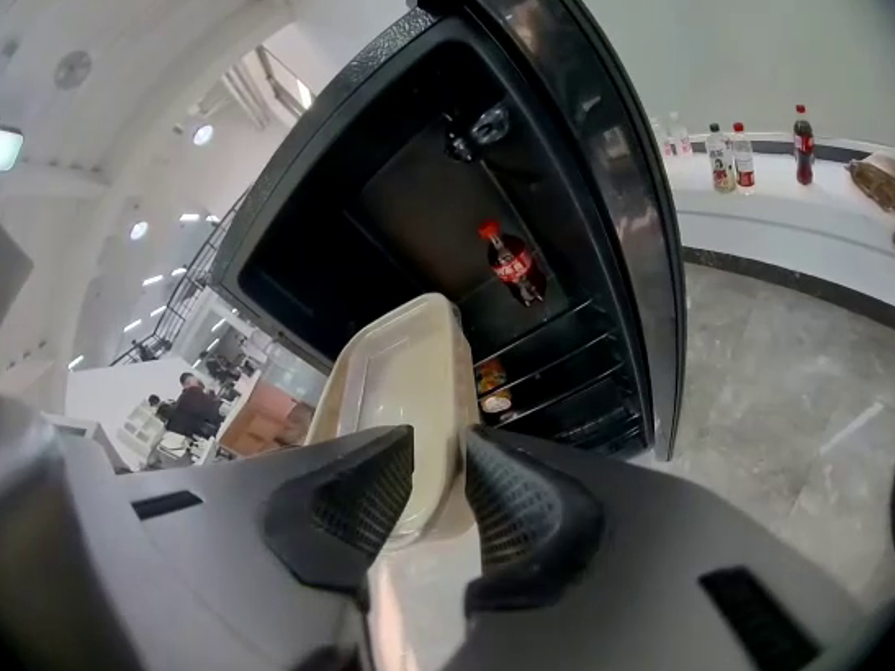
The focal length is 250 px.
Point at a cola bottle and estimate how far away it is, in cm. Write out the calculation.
Pixel: (511, 259)
Endpoints: (494, 272), (529, 252)
Size in pixels = √((529 - 494)² + (272 - 252)²) = 40 px
Physical size ≈ 6.6 cm
Depth = focal length · physical size / size in pixels = 250 · 6.6 / 40 = 41.2 cm
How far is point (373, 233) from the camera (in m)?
0.551
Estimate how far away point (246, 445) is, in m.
1.816
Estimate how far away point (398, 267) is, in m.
0.598
